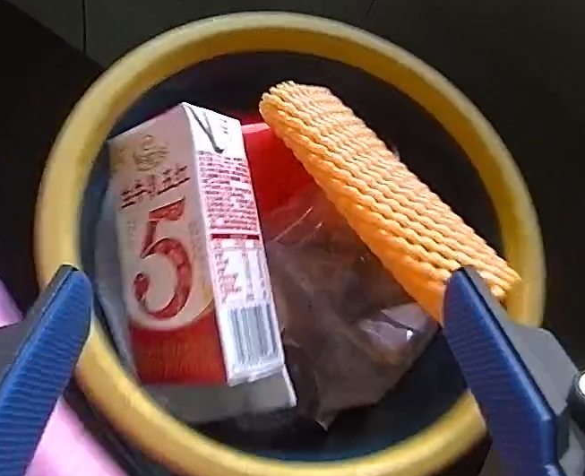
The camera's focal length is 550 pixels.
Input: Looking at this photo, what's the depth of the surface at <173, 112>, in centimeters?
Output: 22.3 cm
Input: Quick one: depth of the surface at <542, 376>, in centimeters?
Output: 8.3 cm
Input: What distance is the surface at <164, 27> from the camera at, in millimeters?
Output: 738 mm
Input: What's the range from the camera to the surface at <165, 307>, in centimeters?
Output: 21.2 cm
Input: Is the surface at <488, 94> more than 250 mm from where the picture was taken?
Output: yes
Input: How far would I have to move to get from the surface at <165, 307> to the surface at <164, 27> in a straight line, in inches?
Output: 25.0 in
